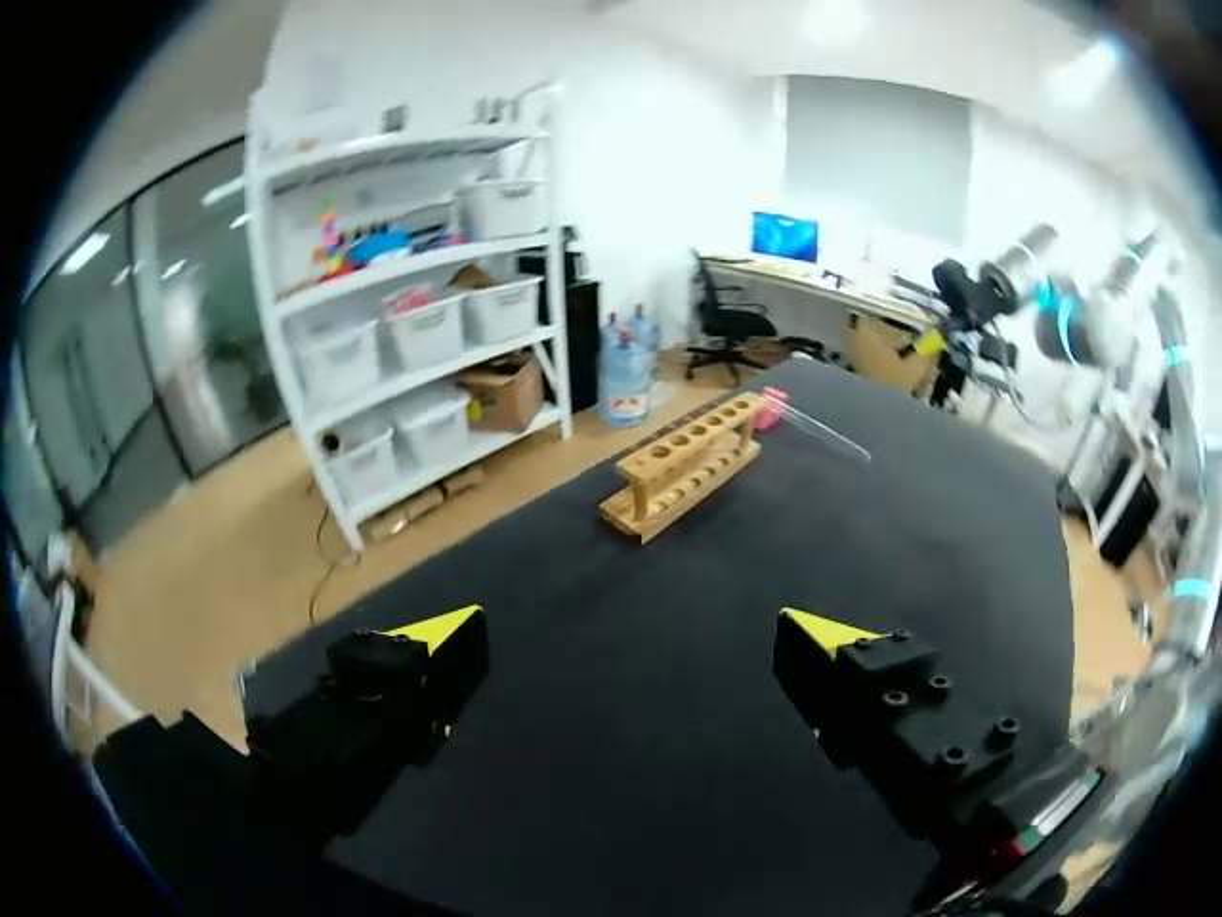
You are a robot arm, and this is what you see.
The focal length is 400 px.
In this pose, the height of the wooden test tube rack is 86 millimeters.
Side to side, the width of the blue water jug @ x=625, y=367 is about 246 millimeters.
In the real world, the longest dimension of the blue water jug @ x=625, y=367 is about 508 millimeters.
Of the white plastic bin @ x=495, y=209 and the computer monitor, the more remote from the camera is the computer monitor.
